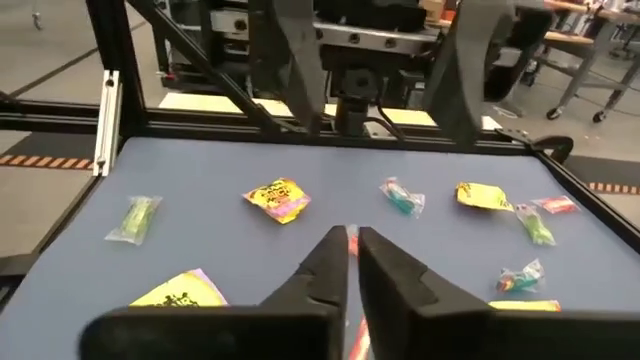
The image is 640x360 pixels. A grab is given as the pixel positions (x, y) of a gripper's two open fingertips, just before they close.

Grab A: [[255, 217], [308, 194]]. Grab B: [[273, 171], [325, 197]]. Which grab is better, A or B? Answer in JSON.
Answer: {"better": "A", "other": "misses"}

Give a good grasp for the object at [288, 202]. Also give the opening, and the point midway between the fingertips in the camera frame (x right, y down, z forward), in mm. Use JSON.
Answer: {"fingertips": [[249, 189], [305, 217]], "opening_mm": 90, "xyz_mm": [-60, 28, 423]}

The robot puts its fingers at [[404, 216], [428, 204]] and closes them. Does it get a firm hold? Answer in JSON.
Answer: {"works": false, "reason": "slips"}

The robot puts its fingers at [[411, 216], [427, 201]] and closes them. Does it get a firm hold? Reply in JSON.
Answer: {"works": false, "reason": "slips"}

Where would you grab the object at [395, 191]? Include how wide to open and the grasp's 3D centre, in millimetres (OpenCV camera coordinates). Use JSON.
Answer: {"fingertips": [[384, 205], [416, 191]], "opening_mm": 69, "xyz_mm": [111, 24, 463]}

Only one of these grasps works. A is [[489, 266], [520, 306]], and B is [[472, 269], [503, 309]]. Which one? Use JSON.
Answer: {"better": "A", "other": "misses"}

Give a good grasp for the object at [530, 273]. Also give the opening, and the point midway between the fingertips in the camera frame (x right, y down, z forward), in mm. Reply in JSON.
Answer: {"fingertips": [[505, 262], [537, 303]], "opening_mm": 55, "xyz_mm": [222, 113, 361]}

